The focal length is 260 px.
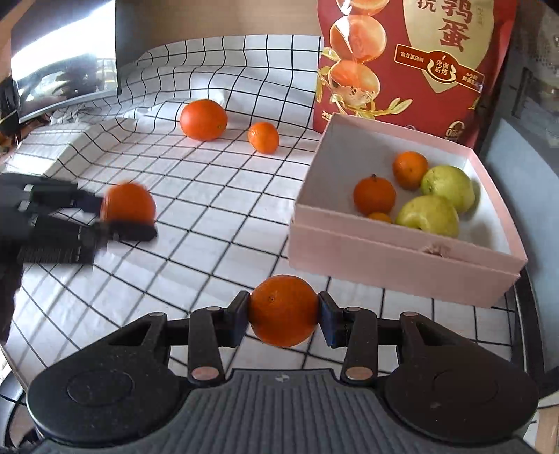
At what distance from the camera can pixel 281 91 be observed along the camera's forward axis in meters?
0.40

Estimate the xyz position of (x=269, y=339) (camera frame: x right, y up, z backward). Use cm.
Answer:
(-0.6, -5.0, -11.6)

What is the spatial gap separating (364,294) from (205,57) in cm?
52.1

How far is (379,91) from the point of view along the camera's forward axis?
0.28m

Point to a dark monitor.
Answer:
[63,66]

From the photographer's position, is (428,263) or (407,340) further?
(428,263)

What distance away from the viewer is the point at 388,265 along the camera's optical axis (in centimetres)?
18.2

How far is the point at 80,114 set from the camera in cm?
50.2

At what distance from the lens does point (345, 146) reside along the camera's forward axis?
32.4cm

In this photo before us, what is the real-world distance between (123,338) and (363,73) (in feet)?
1.18

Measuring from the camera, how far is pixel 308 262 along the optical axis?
20.8cm

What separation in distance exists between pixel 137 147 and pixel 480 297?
52.5 centimetres

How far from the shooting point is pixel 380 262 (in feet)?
0.60

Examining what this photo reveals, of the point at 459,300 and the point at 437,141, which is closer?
the point at 459,300

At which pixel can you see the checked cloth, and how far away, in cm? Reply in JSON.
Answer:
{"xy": [209, 196], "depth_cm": 28.8}

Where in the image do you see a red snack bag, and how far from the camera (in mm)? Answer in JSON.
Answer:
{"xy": [412, 63], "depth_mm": 236}

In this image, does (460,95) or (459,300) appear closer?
(459,300)

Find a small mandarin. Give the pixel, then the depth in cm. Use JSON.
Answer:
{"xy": [263, 137], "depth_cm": 32.6}

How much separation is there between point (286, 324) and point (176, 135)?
417mm

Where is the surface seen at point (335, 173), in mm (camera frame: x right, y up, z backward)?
(65, 77, -312)

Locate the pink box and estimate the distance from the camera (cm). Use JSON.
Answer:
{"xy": [384, 258], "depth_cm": 17.9}

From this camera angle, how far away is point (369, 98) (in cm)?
29.5
